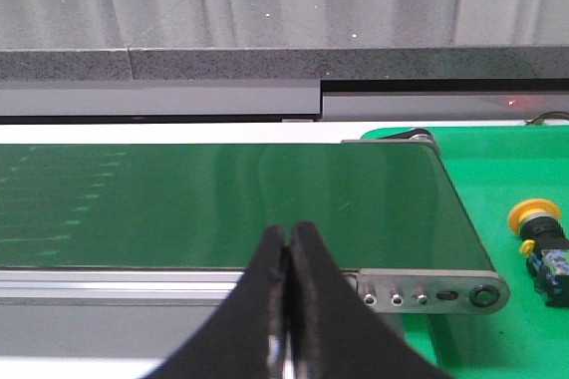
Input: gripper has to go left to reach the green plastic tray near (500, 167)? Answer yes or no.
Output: No
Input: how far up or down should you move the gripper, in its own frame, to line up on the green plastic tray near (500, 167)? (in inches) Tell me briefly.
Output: Move 5.5 in down.
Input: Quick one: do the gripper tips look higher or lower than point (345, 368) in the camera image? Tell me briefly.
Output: The gripper tips are higher in the camera image.
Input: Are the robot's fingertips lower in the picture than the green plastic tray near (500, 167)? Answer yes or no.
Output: Yes.
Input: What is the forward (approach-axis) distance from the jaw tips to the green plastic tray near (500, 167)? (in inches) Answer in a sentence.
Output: The forward distance from the fingertips along the tool axis to the green plastic tray near (500, 167) is 13.9 in.
